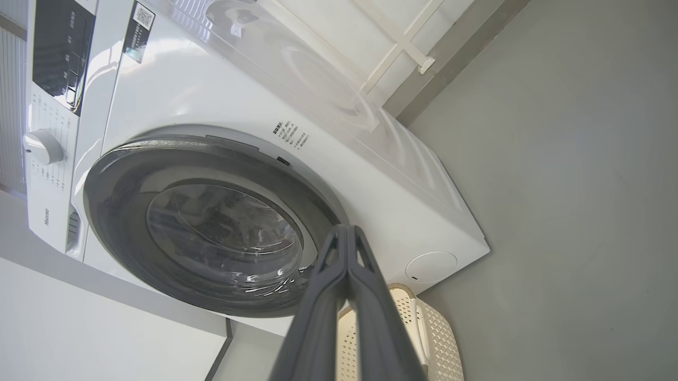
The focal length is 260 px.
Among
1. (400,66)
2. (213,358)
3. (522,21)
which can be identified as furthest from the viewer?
(213,358)

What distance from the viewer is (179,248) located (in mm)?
541

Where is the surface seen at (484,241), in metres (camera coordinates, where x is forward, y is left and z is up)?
(0.514, -0.288, -0.102)

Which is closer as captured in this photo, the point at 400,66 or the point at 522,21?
the point at 522,21

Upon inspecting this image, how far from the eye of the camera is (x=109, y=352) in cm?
134.3

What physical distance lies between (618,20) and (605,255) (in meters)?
0.582

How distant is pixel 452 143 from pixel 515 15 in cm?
57.3

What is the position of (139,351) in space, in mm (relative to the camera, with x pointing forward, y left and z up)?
(1414, 1155, -923)

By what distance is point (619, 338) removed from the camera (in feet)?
1.039

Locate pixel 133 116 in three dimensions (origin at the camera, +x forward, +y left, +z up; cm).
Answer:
(35.0, 29.0, 10.3)

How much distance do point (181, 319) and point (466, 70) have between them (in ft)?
6.238

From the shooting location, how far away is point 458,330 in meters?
0.505

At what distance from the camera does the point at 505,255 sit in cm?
51.1

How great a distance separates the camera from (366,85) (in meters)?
1.089

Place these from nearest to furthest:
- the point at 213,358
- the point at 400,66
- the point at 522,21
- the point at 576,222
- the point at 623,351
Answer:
1. the point at 623,351
2. the point at 576,222
3. the point at 522,21
4. the point at 400,66
5. the point at 213,358

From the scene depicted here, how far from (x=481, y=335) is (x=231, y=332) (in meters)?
1.638

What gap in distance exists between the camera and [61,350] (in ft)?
4.103

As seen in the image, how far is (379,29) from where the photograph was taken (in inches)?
39.73

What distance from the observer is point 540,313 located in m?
0.411

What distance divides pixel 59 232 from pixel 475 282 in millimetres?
867

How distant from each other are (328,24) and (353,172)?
0.865m

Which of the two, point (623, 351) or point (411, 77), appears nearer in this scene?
point (623, 351)
